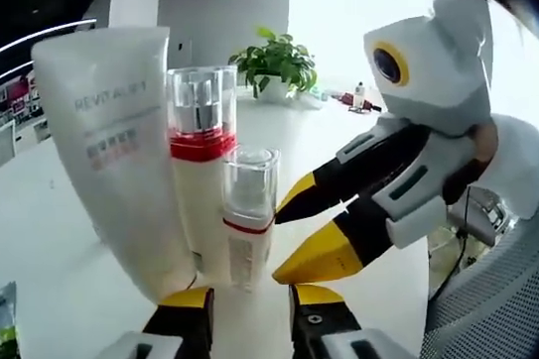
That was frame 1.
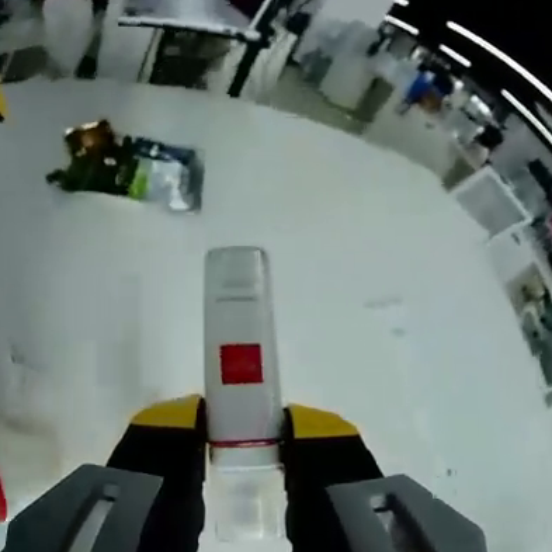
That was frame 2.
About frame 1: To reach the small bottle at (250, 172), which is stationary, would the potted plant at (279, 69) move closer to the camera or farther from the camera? closer
